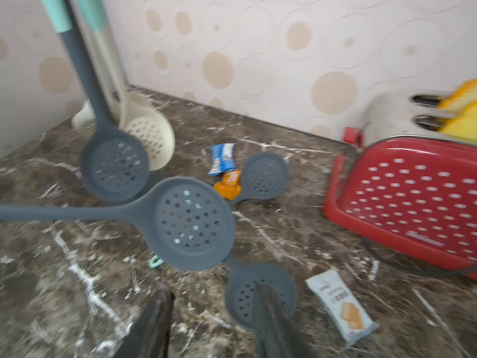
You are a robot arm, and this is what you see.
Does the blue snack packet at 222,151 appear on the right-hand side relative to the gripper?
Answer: yes
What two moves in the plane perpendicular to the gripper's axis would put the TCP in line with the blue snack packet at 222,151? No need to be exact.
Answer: right 0.02 m / down 0.11 m
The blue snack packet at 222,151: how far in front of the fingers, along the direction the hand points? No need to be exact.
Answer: 0.43 m
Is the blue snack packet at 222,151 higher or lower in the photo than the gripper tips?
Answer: higher
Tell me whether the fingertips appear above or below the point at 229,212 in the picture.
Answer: below
